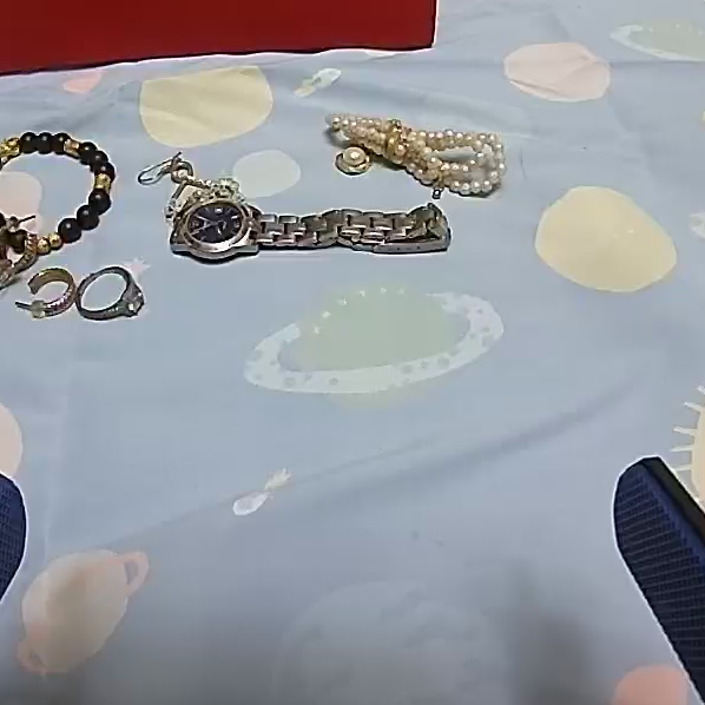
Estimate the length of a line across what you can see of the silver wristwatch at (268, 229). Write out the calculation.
Real size ≈ 9.2 cm
Opposite edges: (171, 229), (448, 229)
Size in pixels = 448 − 171 = 277 px
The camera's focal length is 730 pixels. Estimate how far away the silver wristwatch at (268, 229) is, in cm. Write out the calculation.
Depth = focal length × real size ÷ size in pixels = 730 × 9.2 ÷ 277 = 24.2 cm
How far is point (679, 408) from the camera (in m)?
0.183
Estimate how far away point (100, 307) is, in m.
0.222
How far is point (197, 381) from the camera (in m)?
0.202
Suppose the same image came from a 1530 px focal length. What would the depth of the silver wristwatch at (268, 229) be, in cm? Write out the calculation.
Depth = focal length × real size ÷ size in pixels = 1530 × 9.2 ÷ 277 = 50.8 cm
